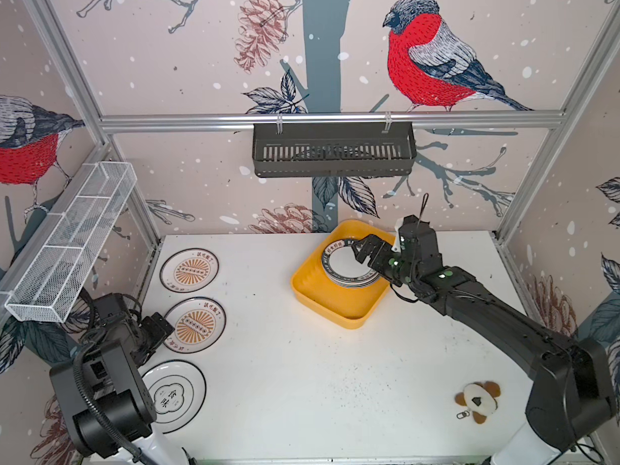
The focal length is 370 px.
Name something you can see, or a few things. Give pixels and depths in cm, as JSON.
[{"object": "brown white plush toy", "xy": [480, 398], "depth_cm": 84.4}, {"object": "black hanging wire basket", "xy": [278, 150], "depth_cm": 95.1}, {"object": "white wire mesh shelf", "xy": [73, 234], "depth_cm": 80.8}]
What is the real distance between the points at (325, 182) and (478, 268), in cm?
55.1
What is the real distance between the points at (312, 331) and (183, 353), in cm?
34.2
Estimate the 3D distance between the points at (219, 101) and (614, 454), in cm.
124.5
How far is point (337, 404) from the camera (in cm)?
87.6
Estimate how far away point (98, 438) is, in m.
0.457
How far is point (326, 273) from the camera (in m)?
1.078
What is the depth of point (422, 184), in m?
1.123
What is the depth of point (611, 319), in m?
0.811
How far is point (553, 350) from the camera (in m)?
0.477
